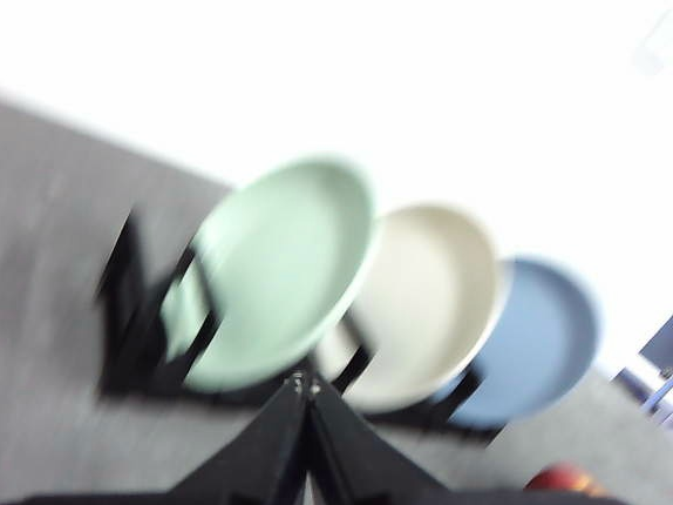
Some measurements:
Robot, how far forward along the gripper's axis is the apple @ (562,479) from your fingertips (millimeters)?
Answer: 245 millimetres.
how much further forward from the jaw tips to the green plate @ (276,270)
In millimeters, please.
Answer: 275 millimetres.
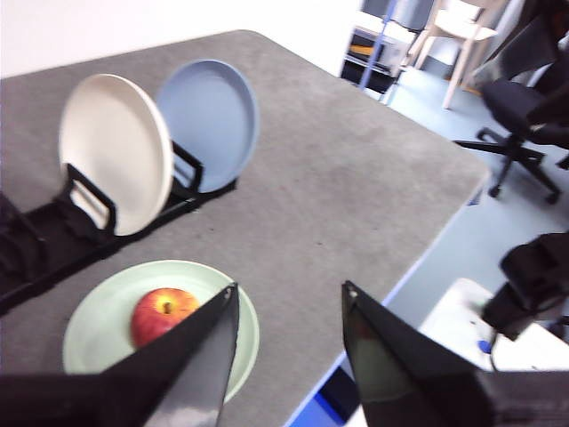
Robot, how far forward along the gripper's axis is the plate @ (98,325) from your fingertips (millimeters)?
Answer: 266 millimetres.
